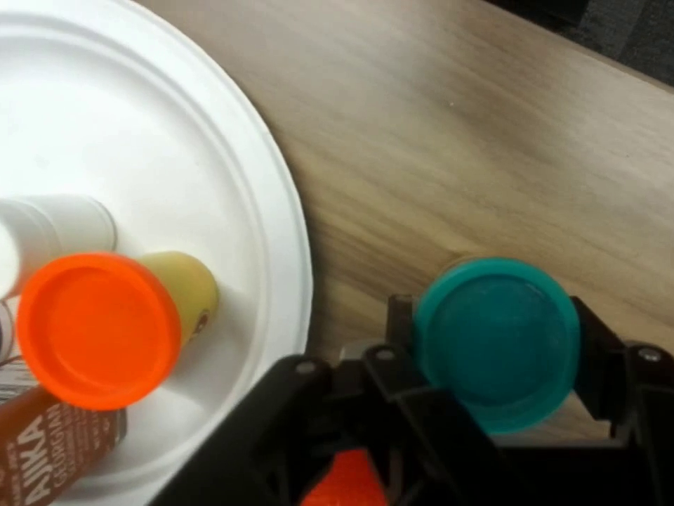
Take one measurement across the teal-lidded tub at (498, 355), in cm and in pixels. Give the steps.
Actual size: about 5.0 cm
Edge pixels: (435, 280), (566, 397)
Size in the image = sqrt((566 - 435)^2 + (397 - 280)^2) = 176 px
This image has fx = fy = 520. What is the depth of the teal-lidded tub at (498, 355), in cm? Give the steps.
Distance from the camera = focal length * actual size / size in the image = 520 * 5.0 / 176 = 14.8 cm
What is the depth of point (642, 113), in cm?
19.5
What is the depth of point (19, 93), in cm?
20.3
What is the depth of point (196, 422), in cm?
21.7
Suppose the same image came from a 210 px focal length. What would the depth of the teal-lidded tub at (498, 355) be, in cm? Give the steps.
Distance from the camera = focal length * actual size / size in the image = 210 * 5.0 / 176 = 6.0 cm
